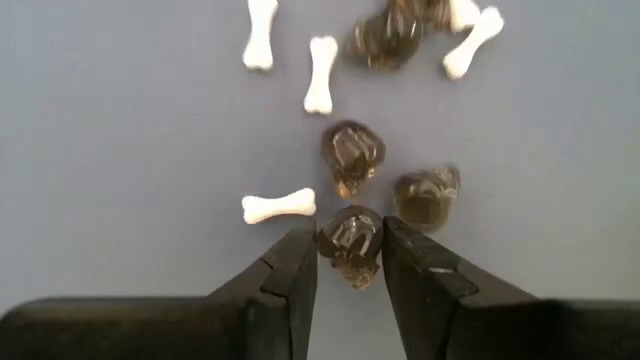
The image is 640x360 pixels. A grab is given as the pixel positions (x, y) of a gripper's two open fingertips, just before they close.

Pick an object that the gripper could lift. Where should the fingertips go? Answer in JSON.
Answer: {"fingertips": [[337, 88], [354, 225]]}

